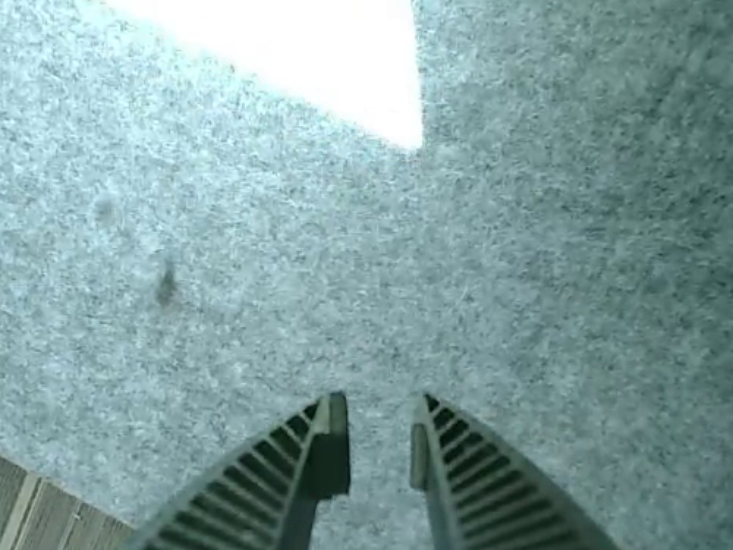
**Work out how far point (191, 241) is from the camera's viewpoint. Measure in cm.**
26 centimeters.

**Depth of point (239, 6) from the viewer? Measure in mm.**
248 millimeters.

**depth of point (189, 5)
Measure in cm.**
25 centimeters.

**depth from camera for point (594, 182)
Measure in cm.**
23 centimeters.

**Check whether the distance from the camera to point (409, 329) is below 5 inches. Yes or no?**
No.

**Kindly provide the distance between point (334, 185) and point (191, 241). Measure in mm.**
61 millimeters.

